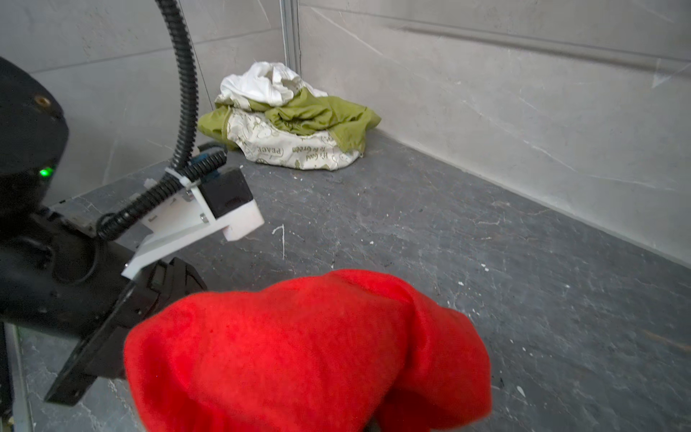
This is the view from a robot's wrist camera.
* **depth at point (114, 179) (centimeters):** 57
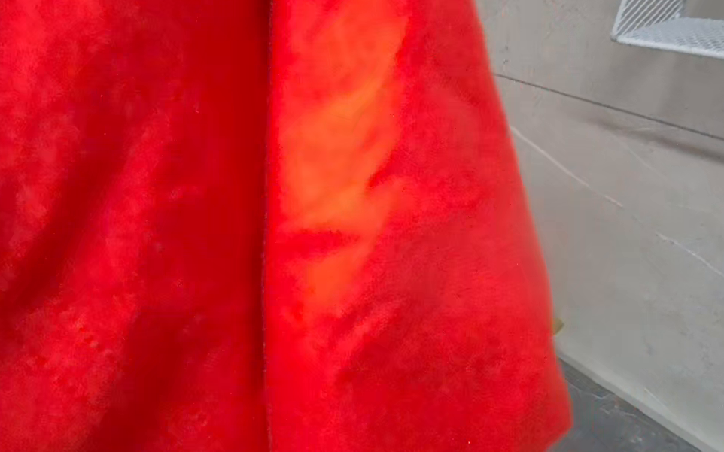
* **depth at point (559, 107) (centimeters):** 56
